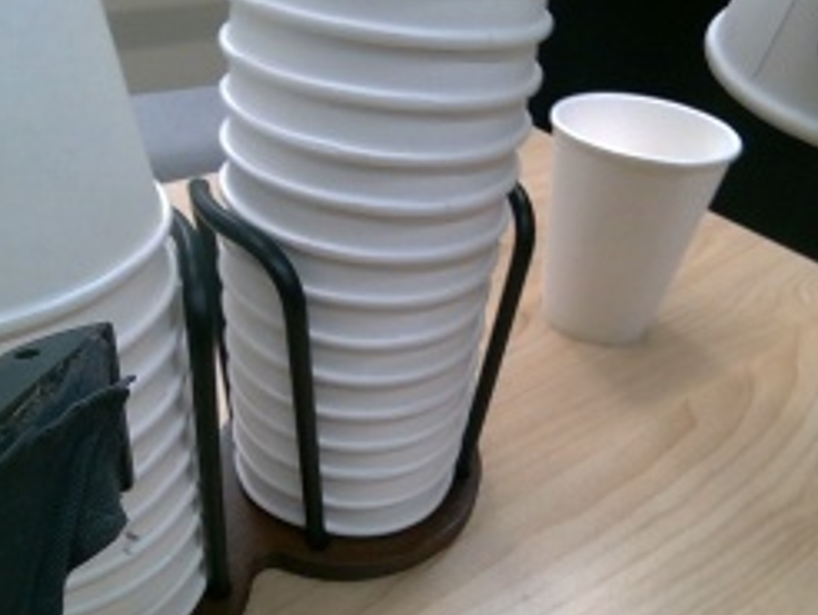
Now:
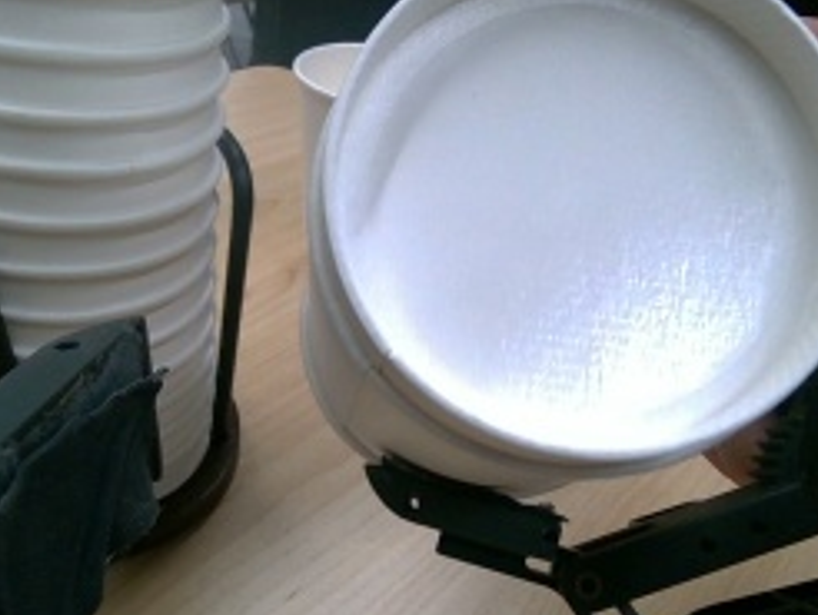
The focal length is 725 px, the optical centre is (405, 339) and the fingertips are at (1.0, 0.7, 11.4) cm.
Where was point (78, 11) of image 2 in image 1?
[421, 62]
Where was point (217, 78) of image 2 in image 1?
[522, 128]
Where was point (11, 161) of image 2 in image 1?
[342, 196]
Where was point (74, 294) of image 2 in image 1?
[375, 322]
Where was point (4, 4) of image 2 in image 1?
[358, 56]
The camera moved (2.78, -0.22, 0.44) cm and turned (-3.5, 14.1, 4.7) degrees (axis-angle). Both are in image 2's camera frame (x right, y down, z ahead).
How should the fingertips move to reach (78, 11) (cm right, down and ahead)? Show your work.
Match in image 1: (421, 62)
Lens distortion: small
Without the rotation = (421, 62) rotated by (3.5, -14.1, -4.7) degrees = (212, 8)
Shift in x = 212 - 78 = 134 px
Pixels from centre = 212 - 405 = -193 px
Depth = (focal length * move right - pixels from centre * move ahead) / shift = (725 * 2.78 - (-193) * 0.44) / 134 = (2015.5 - (-84.92)) / 134 = 2100.42 / 134 = 15.7 cm
Right of the camera ~ -7.2 cm
Down from the camera ~ -7.2 cm
Offset = (right, down, depth) - fingertips = (-7.2, -7.2, 15.7) - (1.0, 0.7, 11.4) = (-8.2, -7.9, 4.3) cm
Would closing now pinch that exact spot? no
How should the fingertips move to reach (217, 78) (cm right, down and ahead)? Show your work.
Match in image 1: (522, 128)
Lens distortion: small
Without the rotation = (522, 128) rotated by (3.5, -14.1, -4.7) degrees = (323, 79)
Shift in x = 323 - 217 = 106 px
Pixels from centre = 323 - 405 = -82 px
Depth = (focal length * move right - pixels from centre * move ahead) / shift = (725 * 2.78 - (-82) * 0.44) / 106 = (2015.5 - (-36.08)) / 106 = 2051.58 / 106 = 19.4 cm
Right of the camera = (x - centre x) * depth / focal length = (217 - 405) * 19.4 / 725 = -5.0 cm
Down from the camera = (y - centre y) * depth / focal length = (78 - 339) * 19.4 / 725 = -7.0 cm
Offset = (right, down, depth) - fingertips = (-5.0, -7.0, 19.4) - (1.0, 0.7, 11.4) = (-6.0, -7.7, 8.0) cm
Would closing now pinch that exact spot? no
